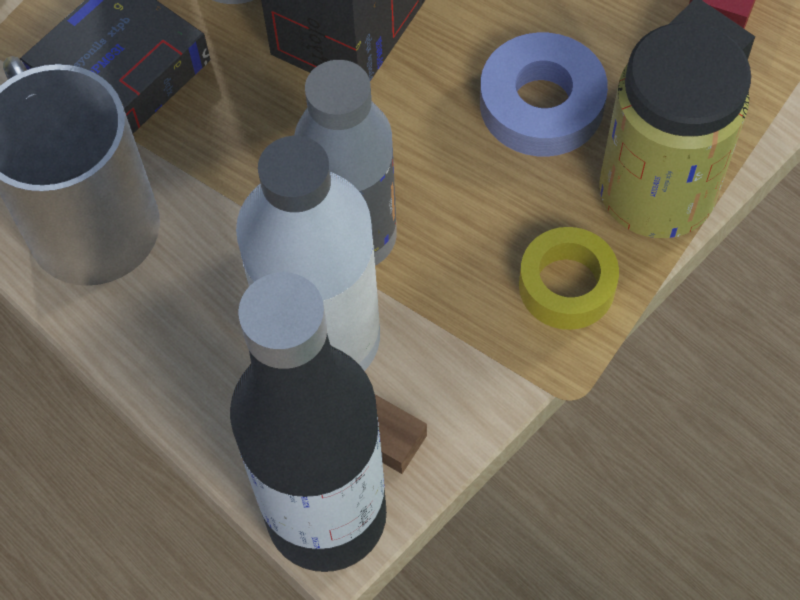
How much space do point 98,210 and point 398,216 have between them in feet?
0.54

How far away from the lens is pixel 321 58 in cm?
80.8

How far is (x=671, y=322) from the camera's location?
1.77m

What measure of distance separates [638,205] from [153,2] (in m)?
0.30

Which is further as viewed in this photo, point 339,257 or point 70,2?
point 70,2

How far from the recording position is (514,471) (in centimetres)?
169.2

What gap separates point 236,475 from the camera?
72.3cm

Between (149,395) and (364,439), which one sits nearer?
(364,439)

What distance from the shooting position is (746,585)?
162.7 centimetres

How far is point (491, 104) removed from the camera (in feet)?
2.61

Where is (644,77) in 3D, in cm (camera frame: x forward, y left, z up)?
(68.5, -11.6, 10.6)

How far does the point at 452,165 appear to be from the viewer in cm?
80.0

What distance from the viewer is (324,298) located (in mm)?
651

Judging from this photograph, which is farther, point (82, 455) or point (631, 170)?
point (82, 455)

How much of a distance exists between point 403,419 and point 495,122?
0.18 metres

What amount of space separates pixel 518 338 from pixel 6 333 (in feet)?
3.84

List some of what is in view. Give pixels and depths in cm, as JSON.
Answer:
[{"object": "jar", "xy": [674, 129], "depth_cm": 68.1}]

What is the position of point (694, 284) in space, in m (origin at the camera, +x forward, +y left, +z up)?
(1.794, -0.366, 0.019)
